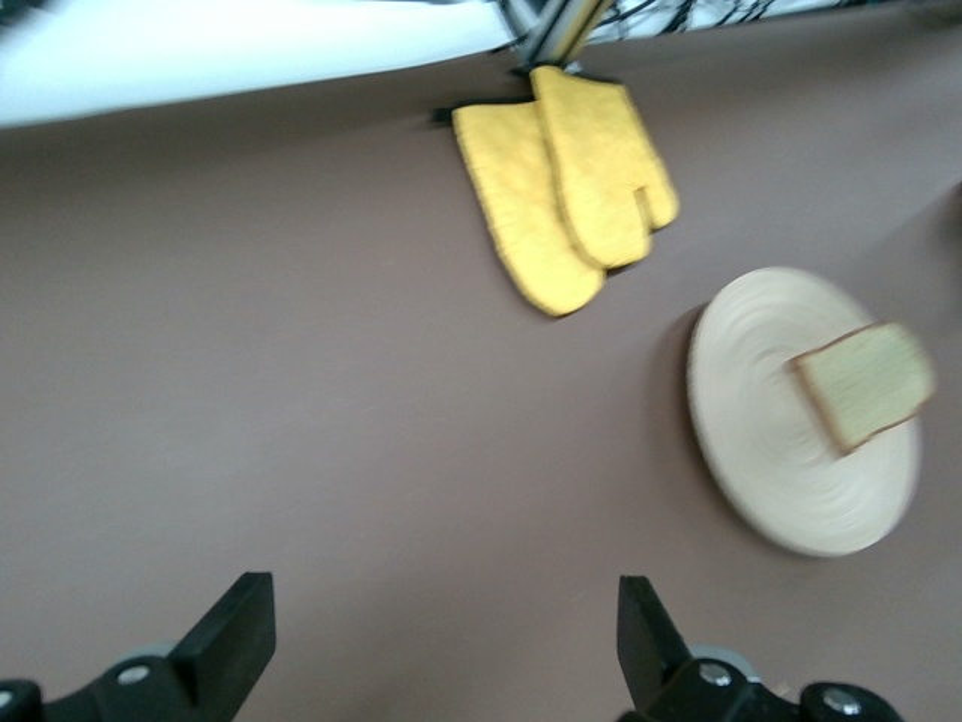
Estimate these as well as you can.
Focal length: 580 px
(1) If the camera rolled a full turn around its lens axis, which side of the image would the plate at [752, 408] be on, right or left? Format: JSON
Solution: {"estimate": "right"}
(2) When adding a border on one side to centre the plate at [752, 408], which side is left without a border, left or right? Format: JSON
Solution: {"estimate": "left"}
